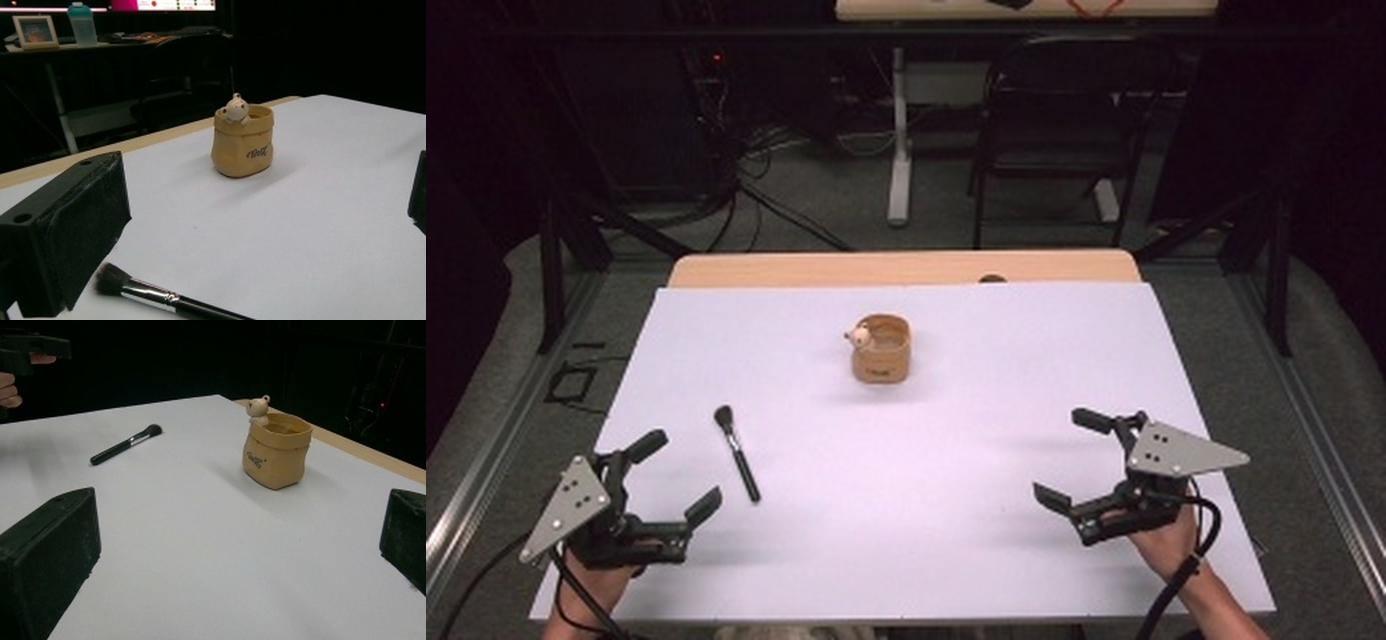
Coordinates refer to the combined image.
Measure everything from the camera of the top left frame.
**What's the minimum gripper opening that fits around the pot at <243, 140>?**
7.5 cm

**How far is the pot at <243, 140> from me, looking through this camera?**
35.3 cm

